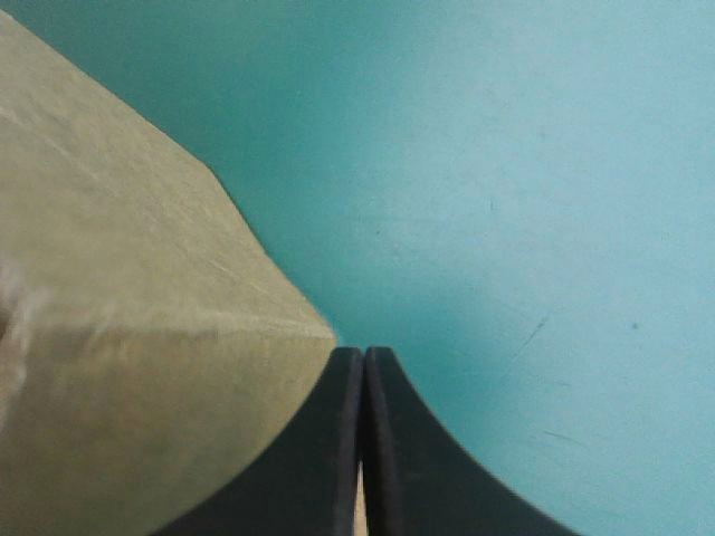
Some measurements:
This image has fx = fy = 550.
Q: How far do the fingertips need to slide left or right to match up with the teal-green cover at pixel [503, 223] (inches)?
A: From here, 2.5 inches to the right.
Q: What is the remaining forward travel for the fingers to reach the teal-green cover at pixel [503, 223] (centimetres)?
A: Around 12.6 centimetres to go.
